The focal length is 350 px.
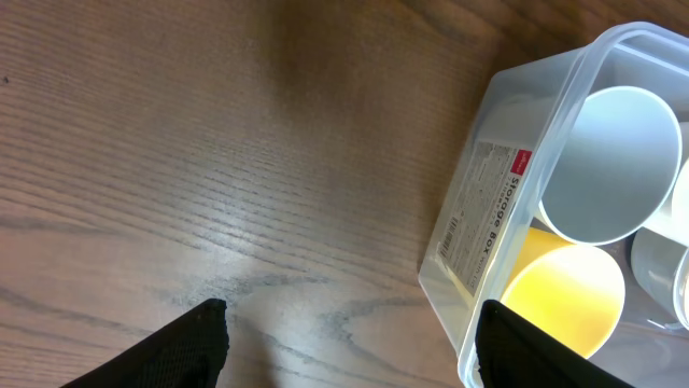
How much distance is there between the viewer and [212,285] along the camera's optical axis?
24.2cm

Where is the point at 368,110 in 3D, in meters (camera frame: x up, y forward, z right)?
(0.055, 0.230, 0.014)

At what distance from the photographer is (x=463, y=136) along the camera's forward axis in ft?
0.80

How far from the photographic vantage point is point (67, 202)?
21.4cm

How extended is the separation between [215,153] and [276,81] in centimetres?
5.9

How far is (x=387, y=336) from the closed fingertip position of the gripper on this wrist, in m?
0.20

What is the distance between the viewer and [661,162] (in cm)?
17.4

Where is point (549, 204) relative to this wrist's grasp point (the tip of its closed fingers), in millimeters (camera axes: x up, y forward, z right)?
(29, 81, 103)

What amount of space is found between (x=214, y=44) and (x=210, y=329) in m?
0.17

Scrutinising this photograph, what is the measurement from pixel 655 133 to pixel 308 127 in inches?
7.36

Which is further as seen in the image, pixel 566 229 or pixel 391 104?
pixel 391 104

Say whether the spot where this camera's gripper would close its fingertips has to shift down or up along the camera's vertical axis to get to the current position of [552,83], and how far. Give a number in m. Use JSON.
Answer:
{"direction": "up", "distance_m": 0.086}

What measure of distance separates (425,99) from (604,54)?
0.346 feet

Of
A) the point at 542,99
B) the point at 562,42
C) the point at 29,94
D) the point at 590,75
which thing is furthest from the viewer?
the point at 562,42

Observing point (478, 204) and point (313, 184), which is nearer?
point (478, 204)

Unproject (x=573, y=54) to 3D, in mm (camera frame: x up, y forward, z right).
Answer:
(63, 157, 102)

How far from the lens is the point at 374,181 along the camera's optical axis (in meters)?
0.24

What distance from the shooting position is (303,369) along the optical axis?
272mm

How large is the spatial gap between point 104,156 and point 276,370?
0.19 metres

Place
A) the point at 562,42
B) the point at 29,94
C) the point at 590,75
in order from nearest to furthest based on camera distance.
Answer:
the point at 590,75 < the point at 29,94 < the point at 562,42

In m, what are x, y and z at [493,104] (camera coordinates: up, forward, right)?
(0.059, 0.227, 0.095)

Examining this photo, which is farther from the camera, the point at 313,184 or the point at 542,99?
the point at 313,184

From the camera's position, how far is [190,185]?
0.22 metres

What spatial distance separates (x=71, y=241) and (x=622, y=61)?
1.053 feet

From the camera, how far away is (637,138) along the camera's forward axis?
181 mm

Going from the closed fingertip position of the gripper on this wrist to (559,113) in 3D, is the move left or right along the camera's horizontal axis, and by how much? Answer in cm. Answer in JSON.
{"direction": "right", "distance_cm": 9.3}

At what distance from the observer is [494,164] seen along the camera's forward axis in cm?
19.7
